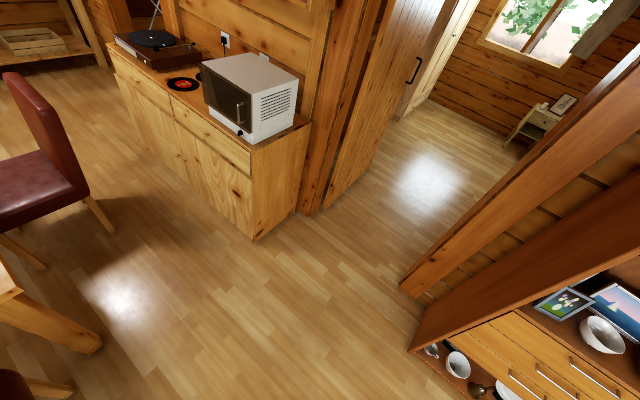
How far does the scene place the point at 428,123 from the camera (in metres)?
3.685

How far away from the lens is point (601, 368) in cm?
84.9

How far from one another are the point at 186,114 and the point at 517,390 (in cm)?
217.7

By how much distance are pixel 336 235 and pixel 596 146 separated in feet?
5.005

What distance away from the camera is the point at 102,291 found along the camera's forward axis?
4.813 ft

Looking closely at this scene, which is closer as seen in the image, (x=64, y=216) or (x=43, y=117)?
(x=43, y=117)

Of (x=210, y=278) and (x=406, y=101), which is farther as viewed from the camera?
(x=406, y=101)

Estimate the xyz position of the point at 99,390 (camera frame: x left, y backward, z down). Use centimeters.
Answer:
(105.3, -119.6, 91.0)

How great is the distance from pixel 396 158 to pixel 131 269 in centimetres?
265.6

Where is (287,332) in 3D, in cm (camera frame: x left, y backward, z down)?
(19.7, -151.6, 80.2)

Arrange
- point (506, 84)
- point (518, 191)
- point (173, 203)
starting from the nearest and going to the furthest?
point (518, 191) → point (173, 203) → point (506, 84)

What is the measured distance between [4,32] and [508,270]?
466.7cm

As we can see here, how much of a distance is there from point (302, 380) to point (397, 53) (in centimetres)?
194.5

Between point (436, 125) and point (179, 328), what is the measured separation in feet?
12.632

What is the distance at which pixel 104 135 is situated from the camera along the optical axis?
227.4 centimetres

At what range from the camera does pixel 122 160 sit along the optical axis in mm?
2128

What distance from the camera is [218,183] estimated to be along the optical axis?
1.636 metres

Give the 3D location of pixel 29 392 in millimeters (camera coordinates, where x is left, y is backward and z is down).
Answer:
(1013, -874, 671)

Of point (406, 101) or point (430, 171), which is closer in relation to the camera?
point (430, 171)

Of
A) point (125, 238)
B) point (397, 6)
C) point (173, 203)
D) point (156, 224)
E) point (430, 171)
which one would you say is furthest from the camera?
point (430, 171)

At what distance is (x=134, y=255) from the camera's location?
1.636m

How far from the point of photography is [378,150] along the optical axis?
297.5 cm

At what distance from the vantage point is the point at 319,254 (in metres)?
1.908
